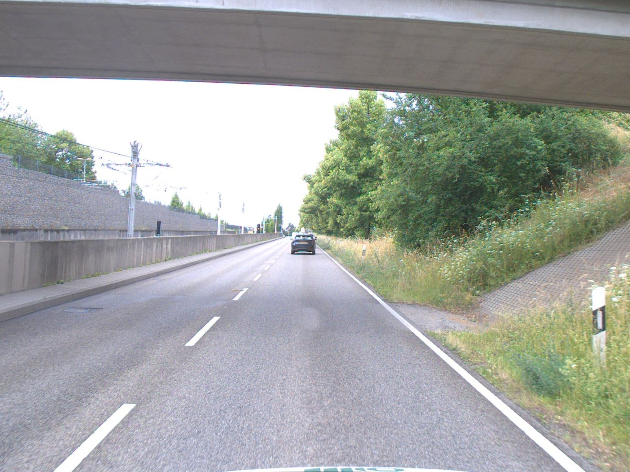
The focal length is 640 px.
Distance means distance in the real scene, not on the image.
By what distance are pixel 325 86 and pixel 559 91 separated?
527cm

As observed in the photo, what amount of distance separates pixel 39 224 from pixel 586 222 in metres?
31.6

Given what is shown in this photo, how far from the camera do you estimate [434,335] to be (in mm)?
9824

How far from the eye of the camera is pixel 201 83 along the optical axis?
1491cm

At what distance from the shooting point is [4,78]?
1475cm

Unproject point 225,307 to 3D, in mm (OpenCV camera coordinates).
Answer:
(-1823, 1392, 13012)

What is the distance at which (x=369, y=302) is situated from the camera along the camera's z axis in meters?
14.5

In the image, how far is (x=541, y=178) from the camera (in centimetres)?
2090

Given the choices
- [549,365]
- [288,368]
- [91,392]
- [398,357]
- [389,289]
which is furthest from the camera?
[389,289]

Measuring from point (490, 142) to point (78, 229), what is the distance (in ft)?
106

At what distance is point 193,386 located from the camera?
20.7 feet

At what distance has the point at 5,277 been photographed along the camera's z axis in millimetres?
12760

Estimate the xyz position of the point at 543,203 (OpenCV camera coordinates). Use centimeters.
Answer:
(724, -98, 2001)

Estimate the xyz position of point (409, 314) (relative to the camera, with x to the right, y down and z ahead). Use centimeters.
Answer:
(190, 149, 1276)

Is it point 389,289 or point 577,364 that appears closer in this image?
point 577,364

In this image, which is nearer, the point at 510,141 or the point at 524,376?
the point at 524,376

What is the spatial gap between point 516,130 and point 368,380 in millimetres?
14828

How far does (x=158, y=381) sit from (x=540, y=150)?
1602 centimetres

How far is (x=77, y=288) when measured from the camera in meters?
15.1

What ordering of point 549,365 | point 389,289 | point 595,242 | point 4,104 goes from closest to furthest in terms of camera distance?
point 549,365
point 595,242
point 389,289
point 4,104

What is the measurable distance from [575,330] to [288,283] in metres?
13.0

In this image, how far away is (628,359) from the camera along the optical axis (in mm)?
6272

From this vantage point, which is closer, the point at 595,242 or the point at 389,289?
the point at 595,242
